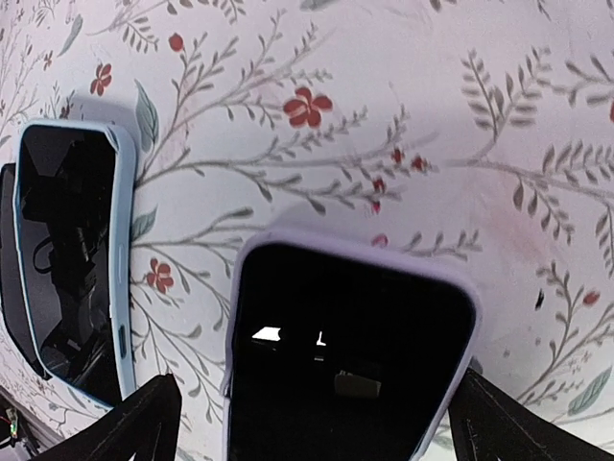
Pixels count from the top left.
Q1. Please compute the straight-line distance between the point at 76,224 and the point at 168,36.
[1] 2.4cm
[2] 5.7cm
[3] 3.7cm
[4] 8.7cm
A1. 4

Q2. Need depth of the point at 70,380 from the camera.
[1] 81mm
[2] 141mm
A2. 2

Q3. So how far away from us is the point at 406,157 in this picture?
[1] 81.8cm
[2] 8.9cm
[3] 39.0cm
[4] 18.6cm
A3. 2

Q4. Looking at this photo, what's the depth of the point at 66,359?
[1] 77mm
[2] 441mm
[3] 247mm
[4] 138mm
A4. 4

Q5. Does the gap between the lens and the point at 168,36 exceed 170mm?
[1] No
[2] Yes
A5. 1

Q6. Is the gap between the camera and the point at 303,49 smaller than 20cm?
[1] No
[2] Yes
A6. 2

